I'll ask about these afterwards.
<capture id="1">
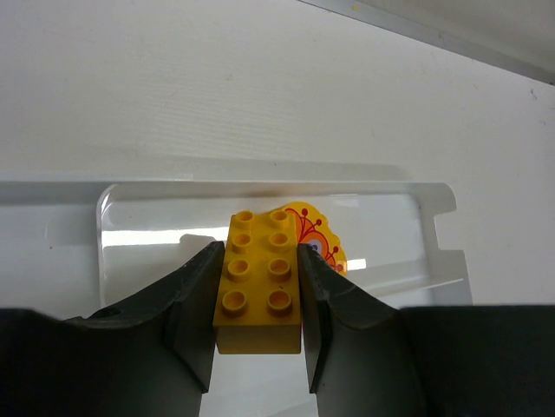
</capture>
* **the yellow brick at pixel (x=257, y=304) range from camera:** 119 millimetres.
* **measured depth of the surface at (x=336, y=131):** 275 millimetres.
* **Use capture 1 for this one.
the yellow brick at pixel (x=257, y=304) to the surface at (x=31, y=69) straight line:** 179 millimetres.
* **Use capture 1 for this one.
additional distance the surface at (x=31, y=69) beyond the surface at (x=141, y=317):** 110 millimetres.
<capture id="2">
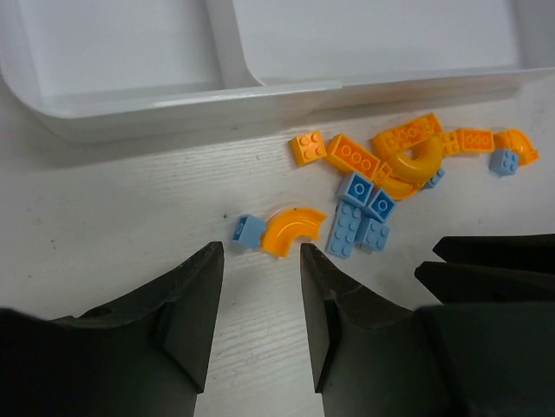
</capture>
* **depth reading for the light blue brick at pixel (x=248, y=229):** 174 millimetres.
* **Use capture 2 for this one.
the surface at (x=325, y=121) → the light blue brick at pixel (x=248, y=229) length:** 86 millimetres.
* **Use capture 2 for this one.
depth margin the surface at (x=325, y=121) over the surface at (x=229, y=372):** 28 millimetres.
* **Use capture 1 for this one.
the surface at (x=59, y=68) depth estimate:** 188 millimetres.
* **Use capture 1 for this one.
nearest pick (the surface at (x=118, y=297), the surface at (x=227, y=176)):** The surface at (x=118, y=297).
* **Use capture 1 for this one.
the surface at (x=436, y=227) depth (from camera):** 315 millimetres.
